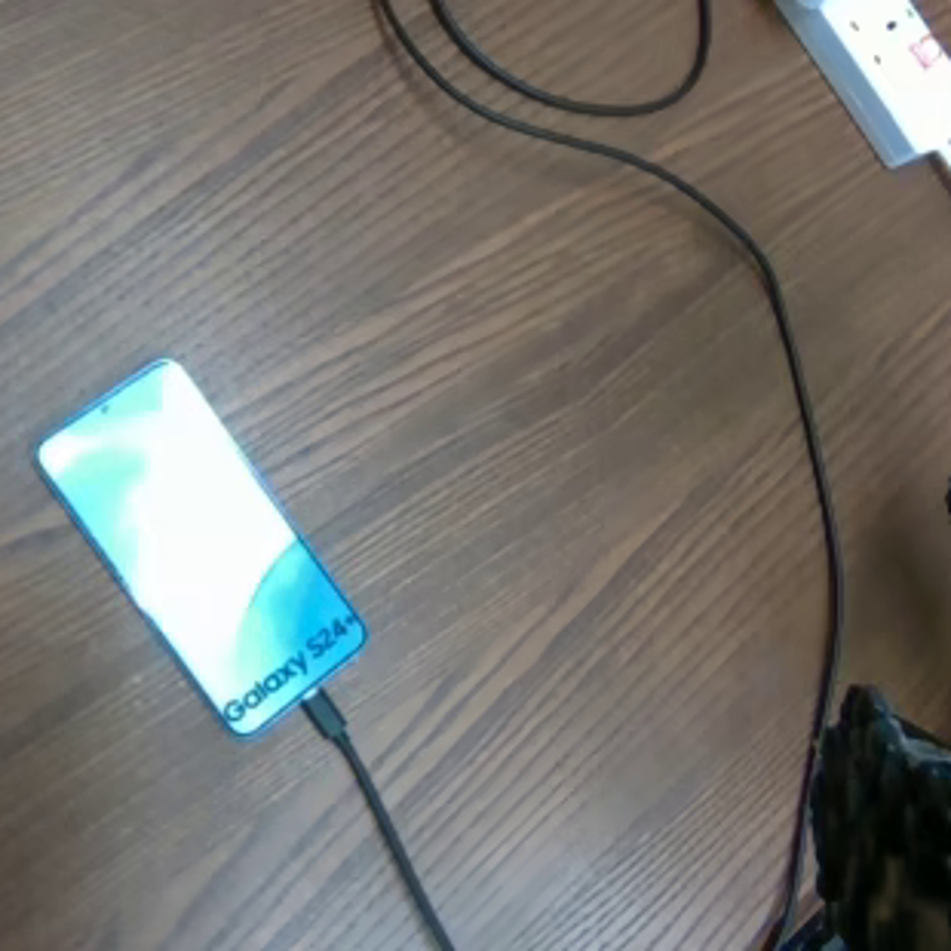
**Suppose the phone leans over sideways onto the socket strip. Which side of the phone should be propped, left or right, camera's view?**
right

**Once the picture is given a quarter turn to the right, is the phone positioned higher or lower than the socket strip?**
higher

